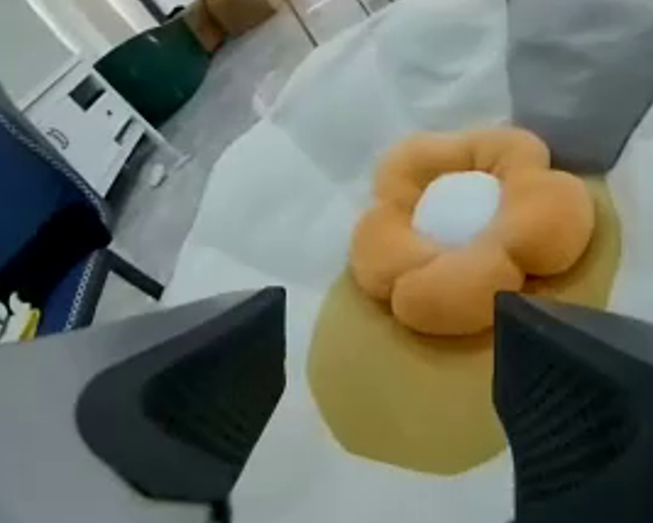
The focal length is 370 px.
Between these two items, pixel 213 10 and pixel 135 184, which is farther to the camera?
pixel 213 10

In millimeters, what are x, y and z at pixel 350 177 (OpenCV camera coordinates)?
(39, -138, 611)

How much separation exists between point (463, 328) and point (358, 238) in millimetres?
193

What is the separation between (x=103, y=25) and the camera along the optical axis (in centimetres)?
280.4

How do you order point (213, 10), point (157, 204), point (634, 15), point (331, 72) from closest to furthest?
point (634, 15) < point (331, 72) < point (157, 204) < point (213, 10)

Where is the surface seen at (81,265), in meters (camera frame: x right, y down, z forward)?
(-0.369, 0.027, 0.547)

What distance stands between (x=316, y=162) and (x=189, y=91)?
2537 millimetres

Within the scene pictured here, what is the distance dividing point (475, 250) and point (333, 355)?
22.2cm

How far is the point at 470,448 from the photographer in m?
0.340

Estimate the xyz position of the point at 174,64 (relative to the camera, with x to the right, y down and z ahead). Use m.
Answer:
(-1.211, -1.389, 2.473)

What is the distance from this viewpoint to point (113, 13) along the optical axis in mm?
2967

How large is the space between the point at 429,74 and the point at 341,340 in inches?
16.51

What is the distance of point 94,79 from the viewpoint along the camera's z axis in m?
1.952

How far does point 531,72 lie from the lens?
16.30 inches

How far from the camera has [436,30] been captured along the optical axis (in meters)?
0.492

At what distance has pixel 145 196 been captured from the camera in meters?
1.934

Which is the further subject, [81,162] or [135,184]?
[135,184]

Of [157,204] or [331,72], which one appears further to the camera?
[157,204]

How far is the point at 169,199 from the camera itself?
5.557 feet

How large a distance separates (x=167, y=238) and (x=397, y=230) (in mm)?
1231

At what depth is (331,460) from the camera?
1.353ft

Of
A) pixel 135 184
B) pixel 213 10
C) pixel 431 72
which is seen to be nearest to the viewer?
pixel 431 72

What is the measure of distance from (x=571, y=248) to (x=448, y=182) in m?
0.186
